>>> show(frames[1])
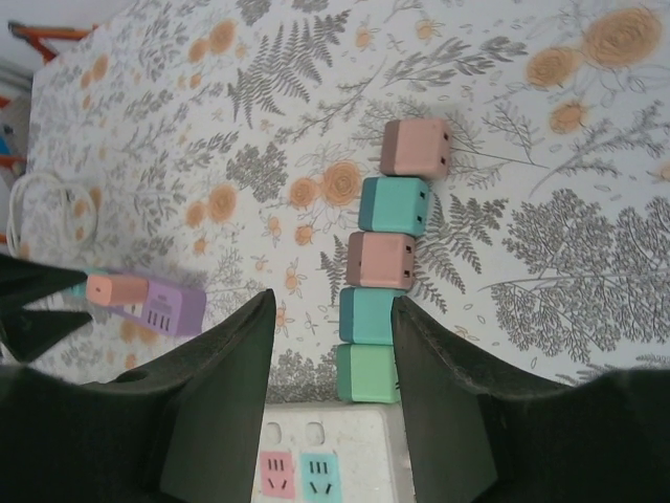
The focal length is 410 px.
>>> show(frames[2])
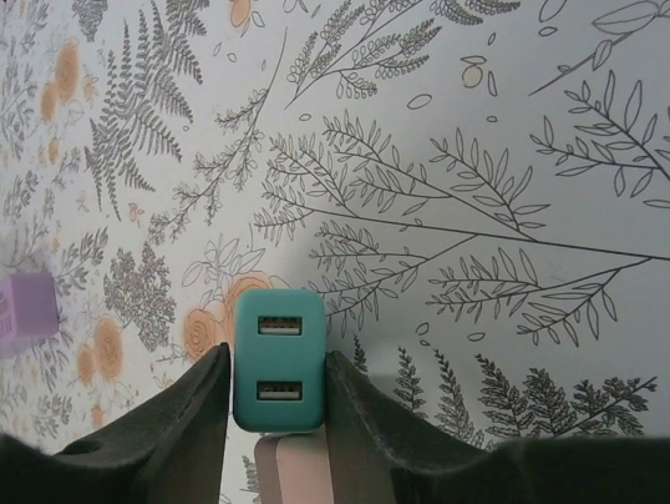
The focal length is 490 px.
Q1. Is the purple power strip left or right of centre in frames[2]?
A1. Left

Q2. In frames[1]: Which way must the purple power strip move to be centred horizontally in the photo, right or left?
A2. Right

